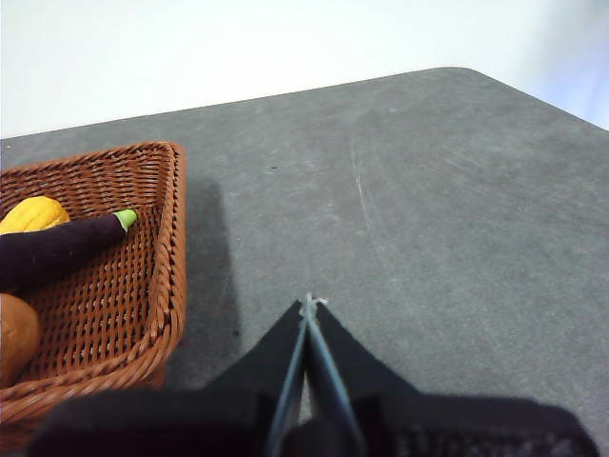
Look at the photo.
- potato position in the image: [14, 339]
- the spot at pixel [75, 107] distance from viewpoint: 65.3 centimeters
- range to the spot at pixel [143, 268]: 33.6 centimeters
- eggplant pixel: [57, 249]
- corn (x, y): [33, 213]
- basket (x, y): [144, 286]
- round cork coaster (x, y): no round cork coaster in this image
